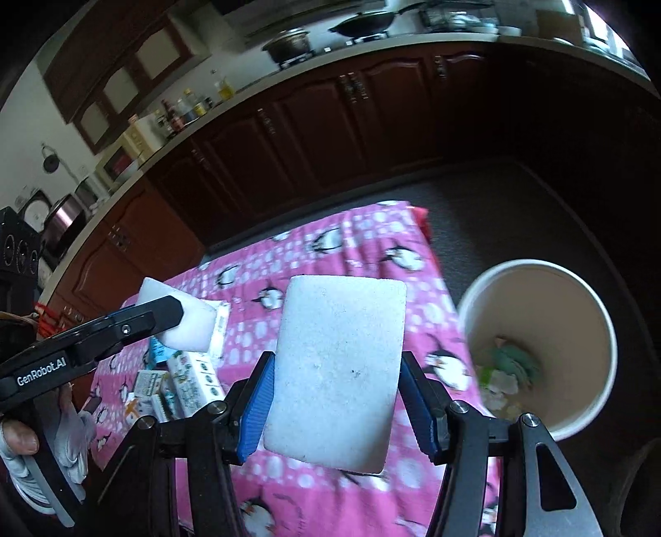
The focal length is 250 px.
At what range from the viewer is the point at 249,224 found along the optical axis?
1.409m

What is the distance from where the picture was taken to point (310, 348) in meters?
0.117

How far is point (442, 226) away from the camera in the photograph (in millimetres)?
1019

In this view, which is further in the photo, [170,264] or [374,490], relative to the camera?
[170,264]

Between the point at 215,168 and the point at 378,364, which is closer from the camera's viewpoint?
the point at 378,364

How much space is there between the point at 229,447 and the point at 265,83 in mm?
1232

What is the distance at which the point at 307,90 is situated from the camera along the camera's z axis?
845 millimetres

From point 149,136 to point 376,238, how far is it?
5.449 feet

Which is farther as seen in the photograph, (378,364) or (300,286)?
(300,286)

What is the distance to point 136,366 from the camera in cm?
38.9

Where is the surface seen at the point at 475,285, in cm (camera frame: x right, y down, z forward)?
(20.3, -1.2, 32.4)

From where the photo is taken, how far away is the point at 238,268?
42.1 centimetres

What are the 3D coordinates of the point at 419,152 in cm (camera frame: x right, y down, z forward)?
(43.4, -71.9, 109.7)

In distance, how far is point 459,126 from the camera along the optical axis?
3.124ft

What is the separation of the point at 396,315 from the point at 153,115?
6.316ft

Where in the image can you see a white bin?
[586,314]

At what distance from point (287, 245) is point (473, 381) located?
325 millimetres

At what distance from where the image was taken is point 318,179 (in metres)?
1.222
